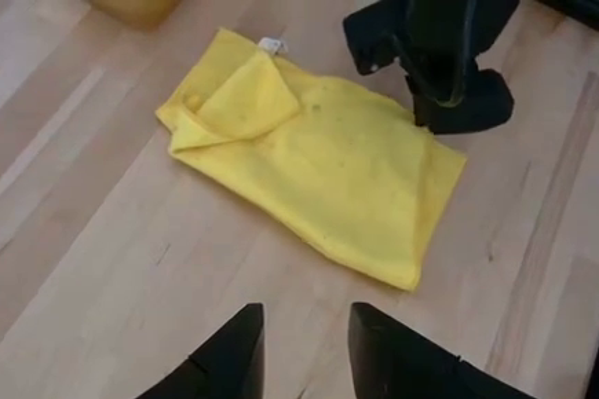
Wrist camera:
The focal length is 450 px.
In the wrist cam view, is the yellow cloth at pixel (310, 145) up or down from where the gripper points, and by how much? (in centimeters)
0.4 cm up in the tool frame.
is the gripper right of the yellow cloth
nope
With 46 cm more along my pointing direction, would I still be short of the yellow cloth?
nope
